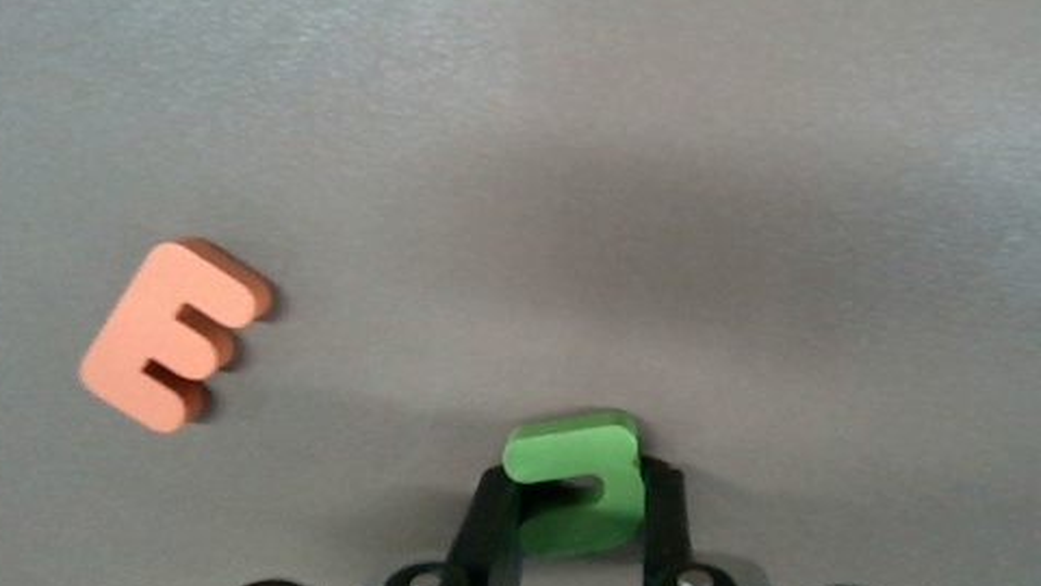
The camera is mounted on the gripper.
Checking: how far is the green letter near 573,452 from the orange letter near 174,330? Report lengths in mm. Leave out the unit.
73

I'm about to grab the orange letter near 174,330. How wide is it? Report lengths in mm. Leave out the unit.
21

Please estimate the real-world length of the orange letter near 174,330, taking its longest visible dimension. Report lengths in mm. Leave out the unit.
33

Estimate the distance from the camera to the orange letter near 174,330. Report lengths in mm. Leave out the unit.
145

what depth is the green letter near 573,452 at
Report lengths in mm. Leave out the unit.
150

